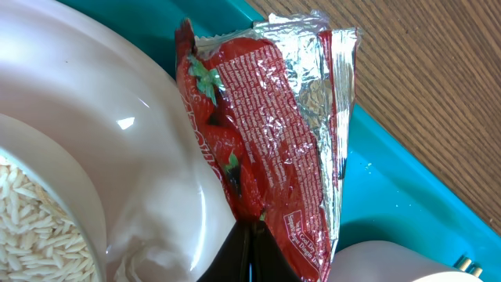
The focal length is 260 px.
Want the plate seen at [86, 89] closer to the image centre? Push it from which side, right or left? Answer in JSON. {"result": "left"}
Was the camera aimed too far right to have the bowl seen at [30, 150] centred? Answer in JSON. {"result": "yes"}
